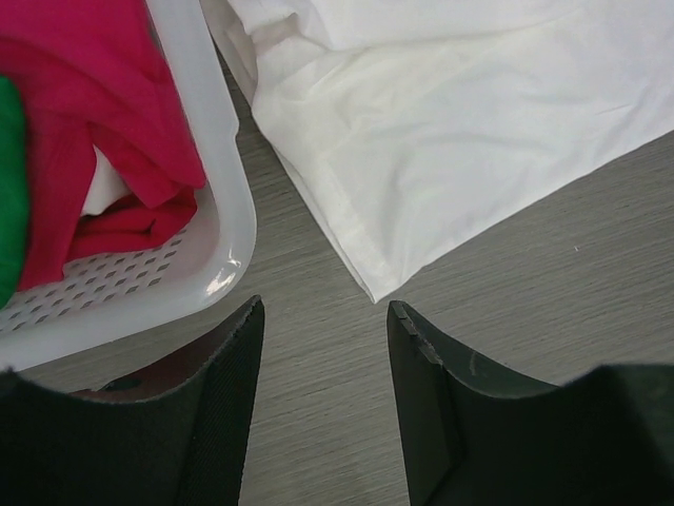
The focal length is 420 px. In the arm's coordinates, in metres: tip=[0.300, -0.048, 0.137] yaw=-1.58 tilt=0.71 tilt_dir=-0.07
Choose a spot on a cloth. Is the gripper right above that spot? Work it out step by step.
Cloth: pixel (85, 63)
Going straight down, the gripper lands at: (319, 252)
Error right in the image ~ -0.096 m
Error up in the image ~ 0.091 m
Image right, in the arm's axes = (cos(yaw), sin(yaw)) = (cos(-1.58), sin(-1.58)) = (-0.009, -1.000)
Image up, in the arm's axes = (-sin(yaw), cos(yaw)) = (1.000, -0.009)
Move = error right * image right + error up * image up = -0.096 * (-0.009, -1.000) + 0.091 * (1.000, -0.009) = (0.092, 0.095) m
New position = tip + move = (0.300, -0.048) + (0.092, 0.095) = (0.392, 0.047) m
Length of the move = sqrt(0.092**2 + 0.095**2) = 0.132 m
Lined up (within 0.02 m)? 0.132 >= 0.02, so no
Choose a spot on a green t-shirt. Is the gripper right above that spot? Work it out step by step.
Green t-shirt: pixel (13, 120)
Going straight down, the gripper lands at: (319, 252)
Error right in the image ~ -0.124 m
Error up in the image ~ 0.068 m
Image right, in the arm's axes = (cos(yaw), sin(yaw)) = (cos(-1.58), sin(-1.58)) = (-0.009, -1.000)
Image up, in the arm's axes = (-sin(yaw), cos(yaw)) = (1.000, -0.009)
Move = error right * image right + error up * image up = -0.124 * (-0.009, -1.000) + 0.068 * (1.000, -0.009) = (0.069, 0.123) m
New position = tip + move = (0.300, -0.048) + (0.069, 0.123) = (0.369, 0.075) m
Length of the move = sqrt(0.069**2 + 0.123**2) = 0.141 m
Lined up (within 0.02 m)? 0.141 >= 0.02, so no
